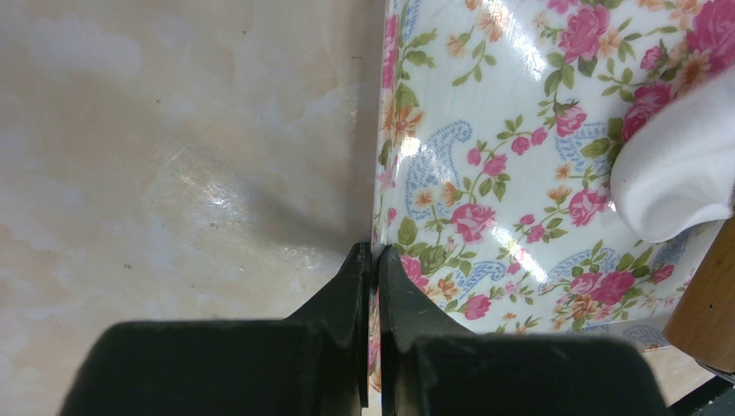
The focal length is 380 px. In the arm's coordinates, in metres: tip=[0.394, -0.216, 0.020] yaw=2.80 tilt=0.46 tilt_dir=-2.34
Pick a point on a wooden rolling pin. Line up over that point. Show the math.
Wooden rolling pin: pixel (700, 327)
Going straight down, the gripper lands at: (372, 254)
Offset right in the image ~ 0.150 m
Offset up in the image ~ -0.042 m
Image right, in the arm's axes = (cos(yaw), sin(yaw)) = (cos(2.80), sin(2.80)) = (-0.942, 0.335)
Image up, in the arm's axes = (-sin(yaw), cos(yaw)) = (-0.335, -0.942)
Move = offset right * image right + offset up * image up = 0.150 * (-0.942, 0.335) + (-0.042) * (-0.335, -0.942) = (-0.127, 0.090) m
New position = tip + move = (0.394, -0.216) + (-0.127, 0.090) = (0.267, -0.126) m
Length of the move = sqrt((-0.127)**2 + 0.090**2) = 0.156 m
Lined up already (within 0.02 m)? 0.156 >= 0.02, so no
